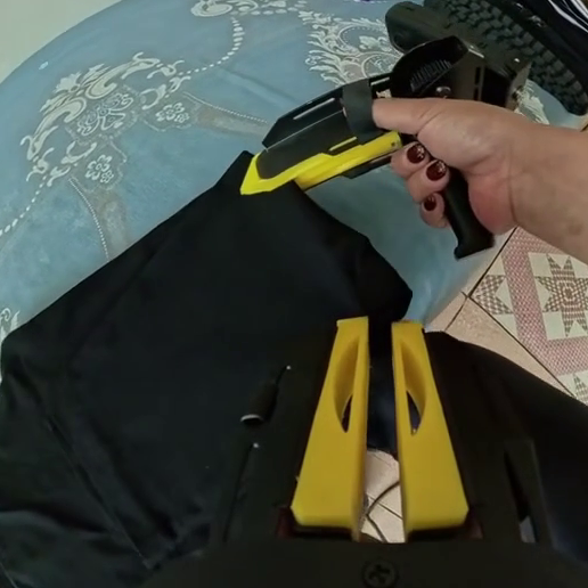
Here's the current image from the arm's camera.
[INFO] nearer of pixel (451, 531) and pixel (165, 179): Pixel (451, 531)
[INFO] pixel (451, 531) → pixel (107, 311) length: 28 cm
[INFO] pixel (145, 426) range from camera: 22 cm
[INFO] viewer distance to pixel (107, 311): 25 cm
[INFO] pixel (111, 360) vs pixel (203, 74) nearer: Pixel (111, 360)
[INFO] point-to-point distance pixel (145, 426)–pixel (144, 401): 2 cm
